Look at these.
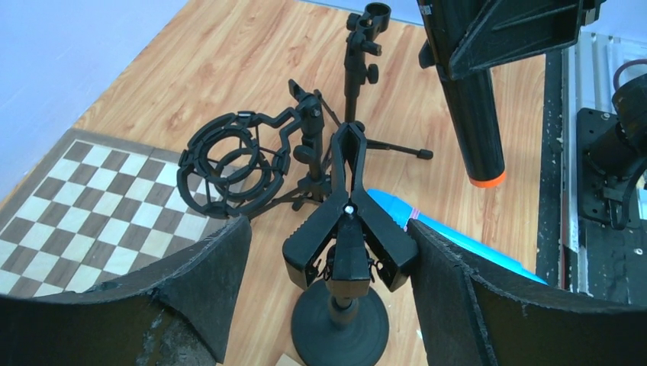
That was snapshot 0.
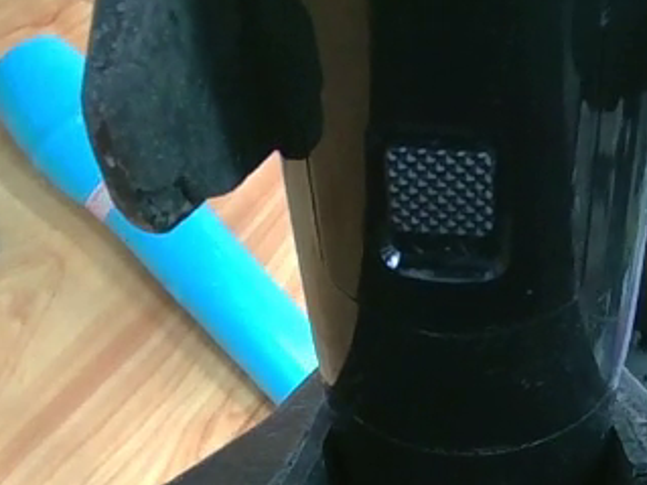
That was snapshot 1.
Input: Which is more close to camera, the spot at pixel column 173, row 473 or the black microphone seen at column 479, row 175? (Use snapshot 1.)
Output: Comparing the spot at pixel column 173, row 473 and the black microphone seen at column 479, row 175, the smaller distance from the camera belongs to the black microphone seen at column 479, row 175.
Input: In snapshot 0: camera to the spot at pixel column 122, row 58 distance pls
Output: Along the camera's viewing axis, the spot at pixel column 122, row 58 is 22.4 inches out.
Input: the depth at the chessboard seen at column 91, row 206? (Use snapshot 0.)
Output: From where the picture was taken, the chessboard seen at column 91, row 206 is about 16.6 inches away.
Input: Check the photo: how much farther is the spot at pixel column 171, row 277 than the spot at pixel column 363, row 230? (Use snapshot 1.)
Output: From the viewpoint, the spot at pixel column 171, row 277 is farther than the spot at pixel column 363, row 230 by approximately 11.1 inches.
